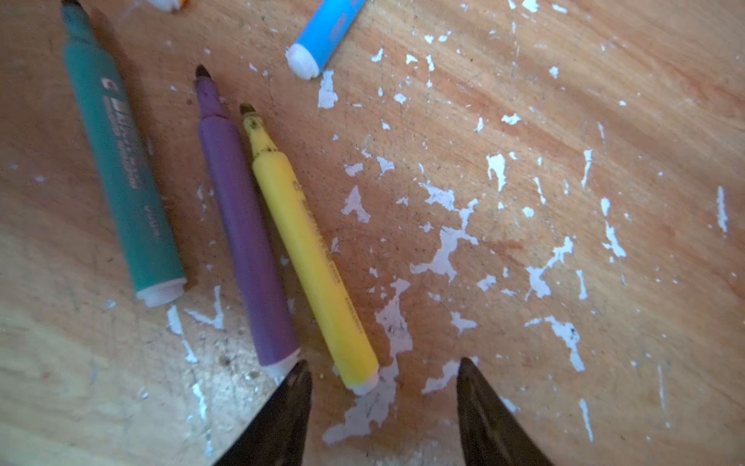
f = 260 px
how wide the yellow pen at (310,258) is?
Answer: Maybe 16 mm.
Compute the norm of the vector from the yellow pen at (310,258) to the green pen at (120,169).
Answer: My estimate is 76 mm.
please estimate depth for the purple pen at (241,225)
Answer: It's roughly 104 mm from the lens.
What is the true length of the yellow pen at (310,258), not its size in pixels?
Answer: About 125 mm, I think.
